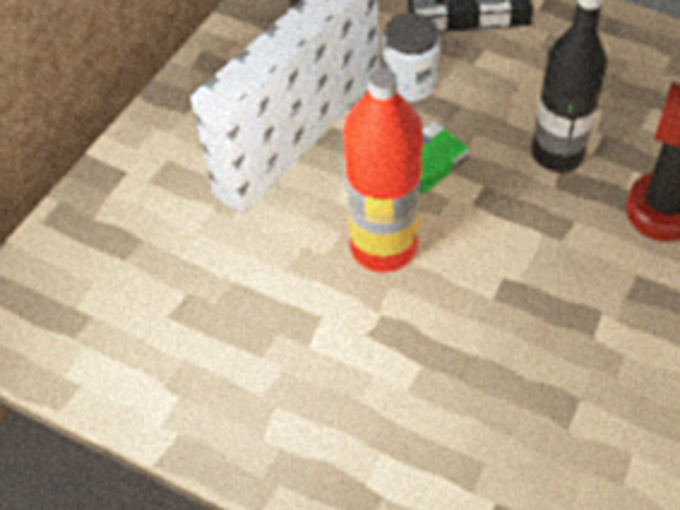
I need the actual distance from the jar at (412, 54) to the surface at (191, 68), not the on-screen one. (in feet)
1.1 feet
what is distance of the surface at (258, 123) to the camera
(in feet)
4.1 feet
What's the range from the camera to the bottle at (570, 87) in feet?
4.0 feet
Determine whether the jar at (412, 54) is positioned at a distance of less than 2.3 feet from the camera.
No
